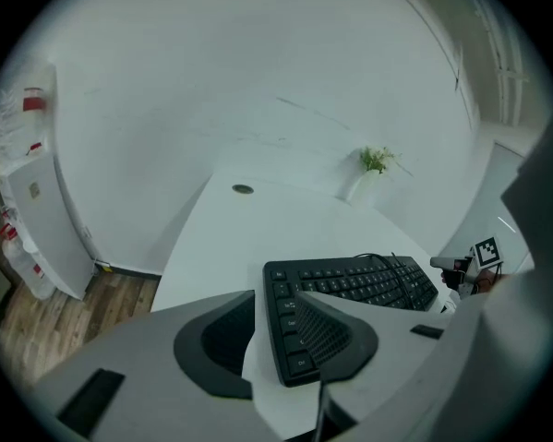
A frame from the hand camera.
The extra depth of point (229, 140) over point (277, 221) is 8.4 cm.
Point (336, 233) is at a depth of 38.3 cm.
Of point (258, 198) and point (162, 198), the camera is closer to point (258, 198).
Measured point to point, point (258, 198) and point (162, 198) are 42.9 cm apart.
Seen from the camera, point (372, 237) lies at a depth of 43.3 cm.
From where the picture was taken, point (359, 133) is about 49.8 cm away.
